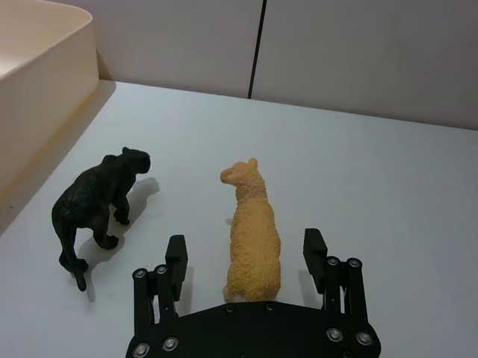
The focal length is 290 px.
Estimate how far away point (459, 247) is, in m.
0.253
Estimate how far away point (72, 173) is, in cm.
25.3
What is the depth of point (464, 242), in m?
0.259
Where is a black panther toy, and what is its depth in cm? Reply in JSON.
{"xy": [98, 202], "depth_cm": 17.3}
